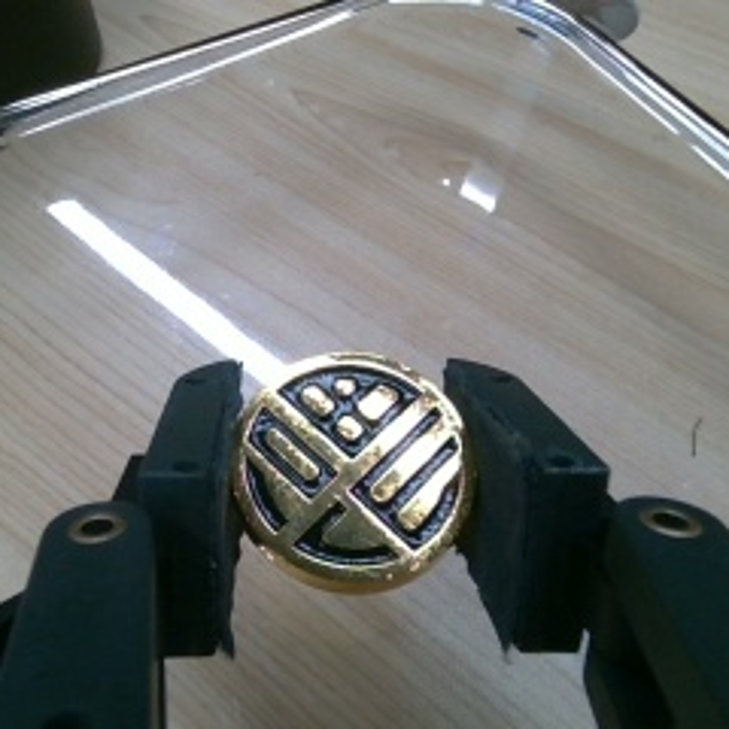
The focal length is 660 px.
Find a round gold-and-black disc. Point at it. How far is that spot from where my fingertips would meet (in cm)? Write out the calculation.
Where the fingertips would meet: pixel (336, 402), depth: about 11.2 cm
Round gold-and-black disc: pixel (350, 478), depth: about 8.0 cm
Forward = object depth - fingertip depth = 8.0 - 11.2 = -3.2 cm
Right of the fingertips: about -0.1 cm
Down from the fingertips: about 0.7 cm
Straight-line distance = sqrt(forward^2 + right^2 + down^2) = sqrt((-3.2)^2 + (-0.1)^2 + 0.7^2) = 3.3 cm
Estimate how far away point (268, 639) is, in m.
0.13
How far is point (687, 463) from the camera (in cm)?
14.8
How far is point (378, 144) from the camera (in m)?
0.21
